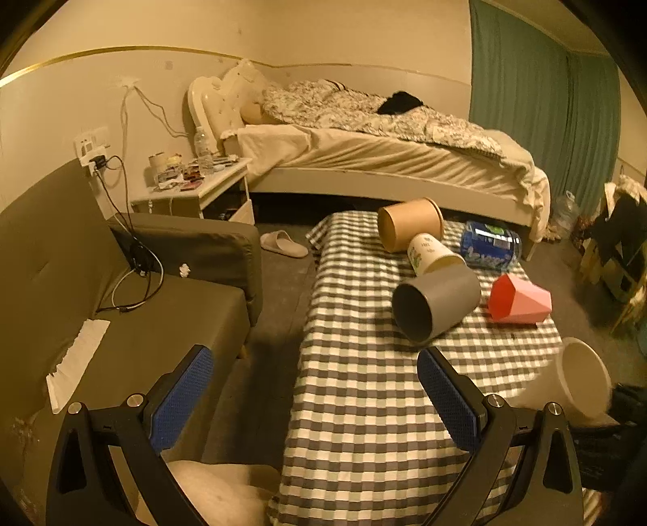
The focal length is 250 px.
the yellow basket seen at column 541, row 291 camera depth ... yellow basket not visible
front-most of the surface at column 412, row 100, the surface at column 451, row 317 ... the surface at column 451, row 317
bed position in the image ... column 384, row 154
